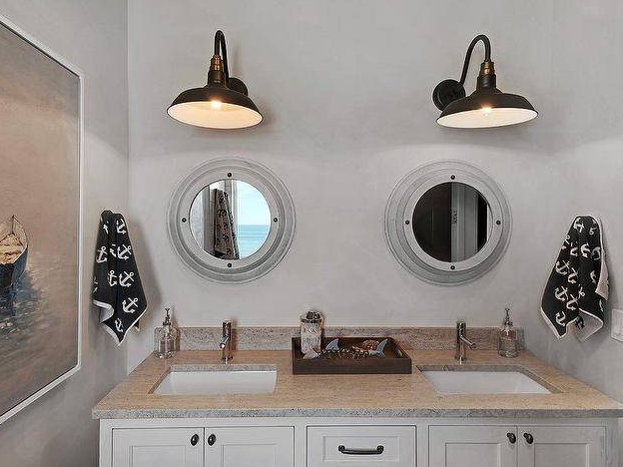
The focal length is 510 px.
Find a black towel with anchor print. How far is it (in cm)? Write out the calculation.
Position in the image: (117, 278)
Edges: (109, 211), (121, 343)
Size in pixels = √((121 − 109)² + (343 − 211)²) = 133 px
Physical size ≈ 55.1 cm
Depth = focal length × physical size / size in pixels = 510 × 55.1 / 133 = 211.3 cm
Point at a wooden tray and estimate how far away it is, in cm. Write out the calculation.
Position in the image: (352, 365)
Edges: (292, 360), (411, 360)
Size in pixels = 411 − 292 = 119 px
Physical size ≈ 49.3 cm
Depth = focal length × physical size / size in pixels = 510 × 49.3 / 119 = 211.3 cm
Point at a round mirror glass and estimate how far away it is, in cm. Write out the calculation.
Position in the image: (230, 220)
Edges: (194, 199), (266, 239)
Size in pixels = √((266 − 194)² + (239 − 199)²) = 82 px
Physical size ≈ 39.0 cm
Depth = focal length × physical size / size in pixels = 510 × 39.0 / 82 = 242.6 cm
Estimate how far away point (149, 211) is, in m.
2.442
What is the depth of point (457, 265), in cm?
240.4
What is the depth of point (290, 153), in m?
2.437
